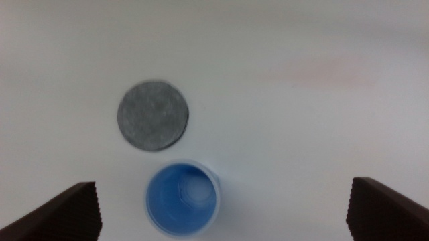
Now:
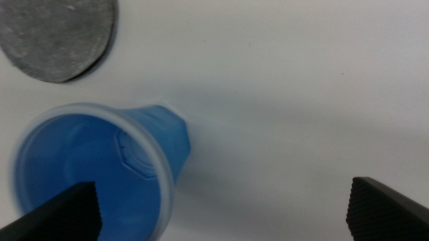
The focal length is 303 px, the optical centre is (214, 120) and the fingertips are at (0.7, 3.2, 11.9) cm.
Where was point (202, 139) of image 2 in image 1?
[227, 188]
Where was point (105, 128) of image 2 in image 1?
[177, 177]
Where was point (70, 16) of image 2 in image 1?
[163, 117]
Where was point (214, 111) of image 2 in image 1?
[235, 172]
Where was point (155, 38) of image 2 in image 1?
[207, 132]
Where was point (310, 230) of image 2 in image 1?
out of view
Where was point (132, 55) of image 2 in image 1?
[193, 139]
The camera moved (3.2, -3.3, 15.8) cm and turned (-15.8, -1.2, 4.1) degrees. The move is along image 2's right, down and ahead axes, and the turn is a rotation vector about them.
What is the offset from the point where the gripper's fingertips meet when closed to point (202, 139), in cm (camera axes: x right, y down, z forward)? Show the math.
In image 1: (227, 188)
Lens distortion: small
With the camera's turn undone = (227, 188) rotated by (15.8, 1.2, -4.1) degrees = (235, 102)
Disparity in y = 102 - 139 = -37 px
Pixels from centre = 102 - 120 = -18 px
Depth = (focal length * move down - pixels from centre * move ahead) / disparity = (303 * (-3.3) - (-18) * 15.8) / (-37) = (-999.9 - (-284.4)) / (-37) = -715.5 / (-37) = 19.3 cm
Right of the camera = (x - centre x) * depth / focal length = (202 - 214) * 19.3 / 303 = -0.8 cm
Down from the camera = (y - centre y) * depth / focal length = (139 - 120) * 19.3 / 303 = 1.2 cm
Offset = (right, down, depth) - fingertips = (-0.8, 1.2, 19.3) - (0.7, 3.2, 11.9) = (-1.5, -2.0, 7.4) cm
Would the fingertips close on that exact spot? no
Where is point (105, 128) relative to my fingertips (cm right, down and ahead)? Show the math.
In image 1: (177, 177)
Lens distortion: small
With the camera's turn undone = (177, 177) rotated by (15.8, 1.2, -4.1) degrees = (185, 95)
Disparity in x = 185 - 105 = 80 px
Pixels from centre = 185 - 214 = -29 px
Depth = (focal length * move right - pixels from centre * move ahead) / disparity = (303 * 3.2 - (-29) * 15.8) / 80 = (969.6 - (-458.2)) / 80 = 1427.8 / 80 = 17.8 cm
Right of the camera = (x - centre x) * depth / focal length = (105 - 214) * 17.8 / 303 = -6.4 cm
Down from the camera = (y - centre y) * depth / focal length = (128 - 120) * 17.8 / 303 = 0.5 cm
Offset = (right, down, depth) - fingertips = (-6.4, 0.5, 17.8) - (0.7, 3.2, 11.9) = (-7.1, -2.7, 5.9) cm
Would the fingertips close on that exact spot? no
